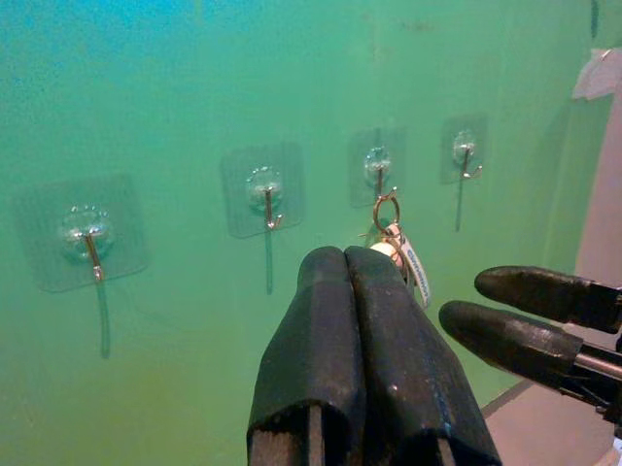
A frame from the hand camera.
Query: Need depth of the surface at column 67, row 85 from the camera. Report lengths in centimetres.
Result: 18.1 centimeters, roughly.
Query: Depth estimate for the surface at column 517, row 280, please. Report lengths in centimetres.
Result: Estimated at 22.7 centimeters.
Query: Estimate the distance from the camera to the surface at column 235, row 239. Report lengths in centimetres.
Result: Around 24.6 centimeters.
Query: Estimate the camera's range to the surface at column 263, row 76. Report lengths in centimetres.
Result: Roughly 22.6 centimeters from the viewpoint.
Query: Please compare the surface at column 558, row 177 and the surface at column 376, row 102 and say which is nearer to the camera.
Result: It looks like the surface at column 376, row 102 is nearer.
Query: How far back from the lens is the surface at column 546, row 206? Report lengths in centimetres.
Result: Approximately 41.6 centimeters.
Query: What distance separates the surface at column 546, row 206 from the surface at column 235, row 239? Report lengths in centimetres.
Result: Best guess: 34.0 centimeters.
